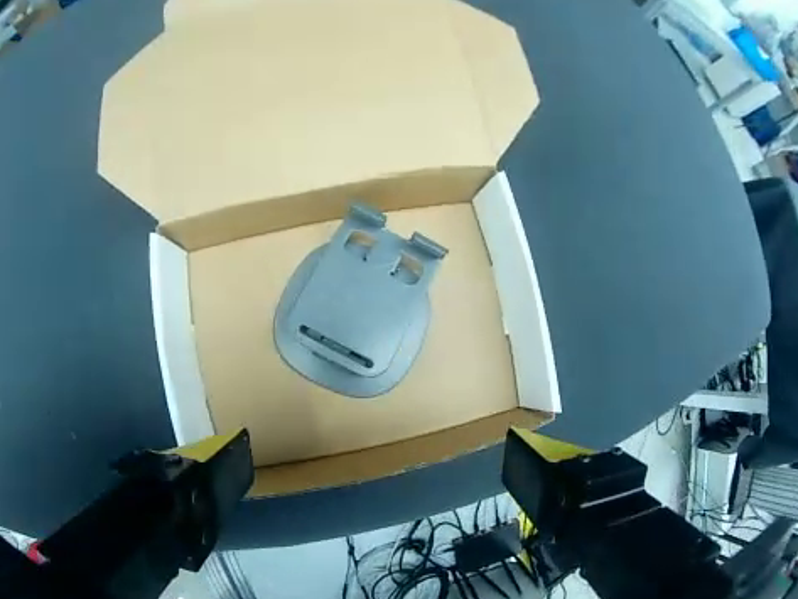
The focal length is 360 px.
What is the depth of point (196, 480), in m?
0.07
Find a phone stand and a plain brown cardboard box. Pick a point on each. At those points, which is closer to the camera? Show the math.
Phone stand: at (351, 318), depth ≈ 19.5 cm
Plain brown cardboard box: at (312, 80), depth ≈ 17.3 cm
Depths: 17.3 < 19.5
Closer to the camera: plain brown cardboard box
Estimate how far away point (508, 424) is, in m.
0.19
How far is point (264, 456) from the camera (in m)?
0.19
